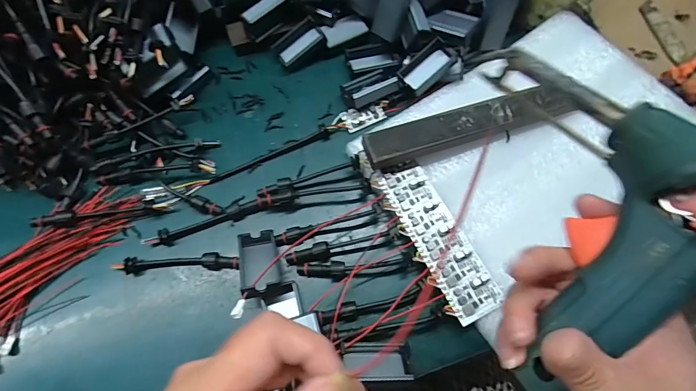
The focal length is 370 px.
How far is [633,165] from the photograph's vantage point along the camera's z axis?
6.88 inches

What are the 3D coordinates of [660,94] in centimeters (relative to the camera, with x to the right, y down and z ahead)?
(27.8, -9.0, 32.8)

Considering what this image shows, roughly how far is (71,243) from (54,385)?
0.106 meters

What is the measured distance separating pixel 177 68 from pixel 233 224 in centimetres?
15.0

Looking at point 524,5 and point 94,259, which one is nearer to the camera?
point 94,259

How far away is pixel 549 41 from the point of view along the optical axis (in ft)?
1.189

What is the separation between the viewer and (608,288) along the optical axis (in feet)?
0.562

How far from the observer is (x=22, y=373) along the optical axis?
10.90 inches

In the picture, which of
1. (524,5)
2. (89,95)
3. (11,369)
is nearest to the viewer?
(11,369)

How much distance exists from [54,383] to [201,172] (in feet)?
0.622

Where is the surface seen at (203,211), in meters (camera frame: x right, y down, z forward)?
(-0.125, 0.014, 0.320)

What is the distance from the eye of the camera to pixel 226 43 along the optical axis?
0.385 metres

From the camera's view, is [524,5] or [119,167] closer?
[119,167]

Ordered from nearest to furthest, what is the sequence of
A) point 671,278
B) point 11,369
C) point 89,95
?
point 671,278 < point 11,369 < point 89,95

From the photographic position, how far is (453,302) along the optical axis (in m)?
0.284

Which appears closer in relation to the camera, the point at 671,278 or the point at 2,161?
the point at 671,278

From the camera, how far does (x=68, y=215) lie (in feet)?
0.984

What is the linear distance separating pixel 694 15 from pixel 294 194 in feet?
1.544

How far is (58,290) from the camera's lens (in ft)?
0.984

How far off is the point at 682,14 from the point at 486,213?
1.103 feet

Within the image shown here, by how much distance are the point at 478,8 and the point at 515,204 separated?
0.621ft

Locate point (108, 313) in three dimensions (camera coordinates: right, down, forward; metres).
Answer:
(-0.190, 0.093, 0.293)

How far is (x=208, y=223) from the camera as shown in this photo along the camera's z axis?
0.320 metres
